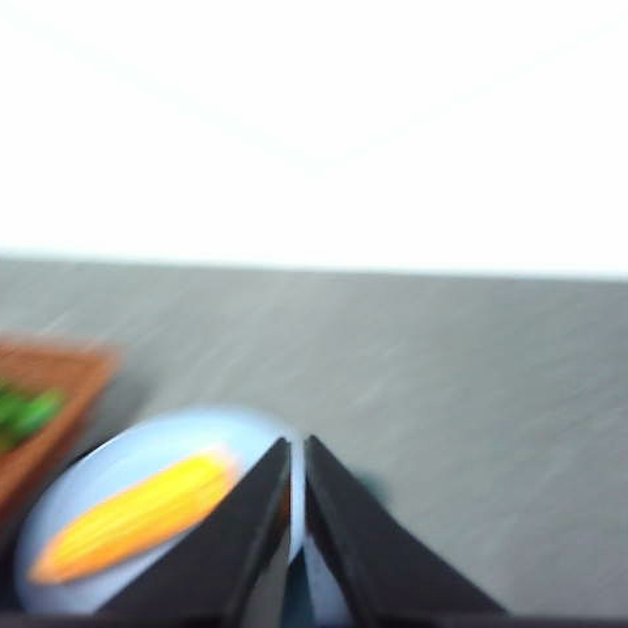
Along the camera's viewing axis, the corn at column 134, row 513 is 16 inches out.
